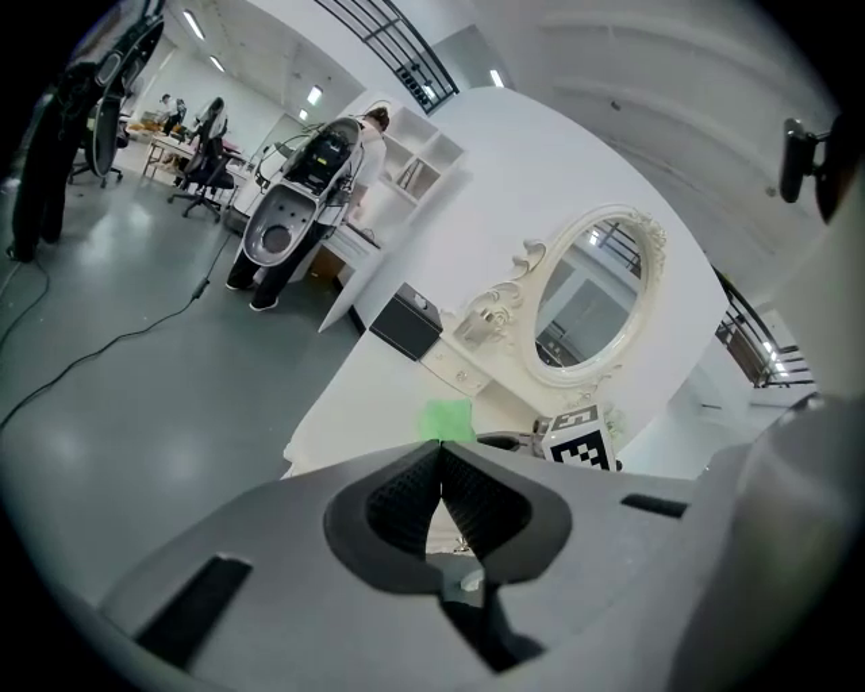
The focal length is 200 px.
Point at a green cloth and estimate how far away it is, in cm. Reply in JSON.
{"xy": [446, 422], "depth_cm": 26.5}
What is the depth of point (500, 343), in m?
0.576
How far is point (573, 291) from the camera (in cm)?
283.0
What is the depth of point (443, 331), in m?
0.423
